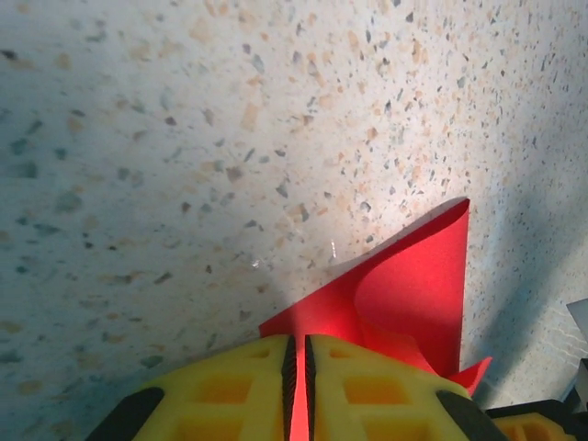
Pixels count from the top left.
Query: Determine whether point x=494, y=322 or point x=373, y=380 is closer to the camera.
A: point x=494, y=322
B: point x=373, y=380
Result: B: point x=373, y=380
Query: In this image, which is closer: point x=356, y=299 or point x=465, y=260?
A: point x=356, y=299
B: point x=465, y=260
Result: A: point x=356, y=299
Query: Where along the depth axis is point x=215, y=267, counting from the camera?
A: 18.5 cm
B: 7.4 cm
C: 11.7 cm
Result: B: 7.4 cm
